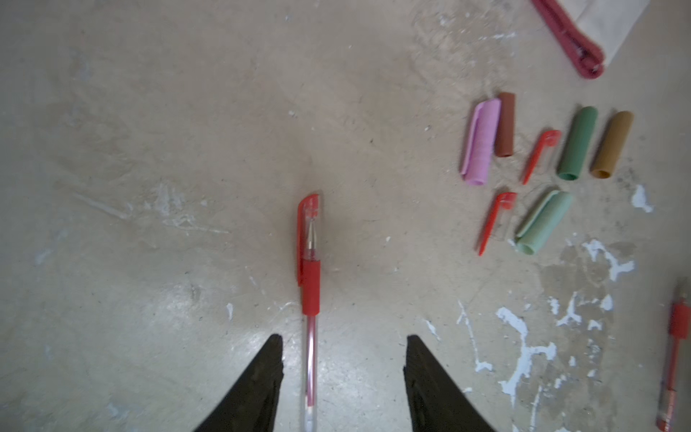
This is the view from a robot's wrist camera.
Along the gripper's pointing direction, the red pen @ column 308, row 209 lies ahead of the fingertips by 6.4 centimeters.
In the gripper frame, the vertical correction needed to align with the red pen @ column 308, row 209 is 2.7 centimeters up.
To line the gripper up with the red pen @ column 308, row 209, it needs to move 2.1 centimeters left.
